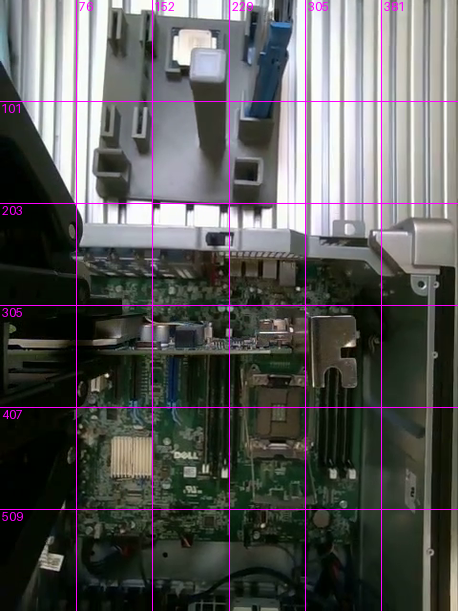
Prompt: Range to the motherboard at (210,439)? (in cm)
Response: 40.2 cm

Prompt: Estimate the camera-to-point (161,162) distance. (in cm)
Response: 43.3 cm

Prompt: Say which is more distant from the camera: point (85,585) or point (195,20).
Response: point (195,20)

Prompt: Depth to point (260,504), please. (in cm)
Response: 40.3 cm

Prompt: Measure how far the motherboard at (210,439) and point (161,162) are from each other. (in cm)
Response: 31.5 cm

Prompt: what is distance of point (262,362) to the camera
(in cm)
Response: 41.0 cm

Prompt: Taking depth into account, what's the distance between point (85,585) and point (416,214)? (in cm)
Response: 53.8 cm

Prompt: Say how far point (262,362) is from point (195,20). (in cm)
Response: 40.6 cm

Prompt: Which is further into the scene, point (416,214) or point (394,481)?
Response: point (416,214)

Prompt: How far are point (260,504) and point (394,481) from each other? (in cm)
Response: 14.7 cm

